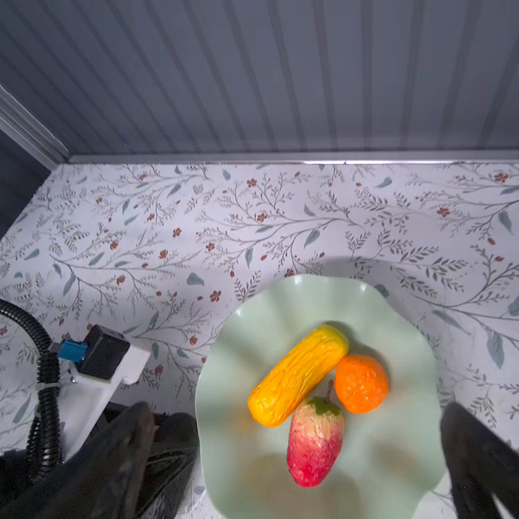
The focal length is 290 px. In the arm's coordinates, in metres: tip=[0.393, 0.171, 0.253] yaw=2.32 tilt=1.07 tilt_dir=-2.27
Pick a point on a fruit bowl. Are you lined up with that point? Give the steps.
Fruit bowl: at (388, 469)
Going straight down, the gripper lands at: (342, 445)
Gap right in the image ~ 0.037 m
Gap up in the image ~ -0.016 m
Image right, in the arm's axes = (cos(yaw), sin(yaw)) = (cos(2.32), sin(2.32)) = (-0.681, 0.732)
Image up, in the arm's axes = (-sin(yaw), cos(yaw)) = (-0.732, -0.681)
Move = gap right * image right + gap up * image up = 0.037 * (-0.681, 0.732) + (-0.016) * (-0.732, -0.681) = (-0.013, 0.038) m
Target = tip + move = (0.393, 0.171) + (-0.013, 0.038) = (0.380, 0.209) m
Length of the move = sqrt((-0.013)**2 + 0.038**2) = 0.040 m
Lined up (within 0.02 m)? 0.040 >= 0.02, so no
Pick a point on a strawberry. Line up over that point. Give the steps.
Strawberry: at (316, 429)
Going straight down, the gripper lands at: (342, 445)
Gap right in the image ~ -0.021 m
Gap up in the image ~ 0.011 m
Image right, in the arm's axes = (cos(yaw), sin(yaw)) = (cos(2.32), sin(2.32)) = (-0.681, 0.732)
Image up, in the arm's axes = (-sin(yaw), cos(yaw)) = (-0.732, -0.681)
Move = gap right * image right + gap up * image up = -0.021 * (-0.681, 0.732) + 0.011 * (-0.732, -0.681) = (0.006, -0.023) m
Target = tip + move = (0.393, 0.171) + (0.006, -0.023) = (0.399, 0.148) m
Length of the move = sqrt(0.006**2 + (-0.023)**2) = 0.024 m
Lined up before the move (within 0.02 m)? 0.024 >= 0.02, so no
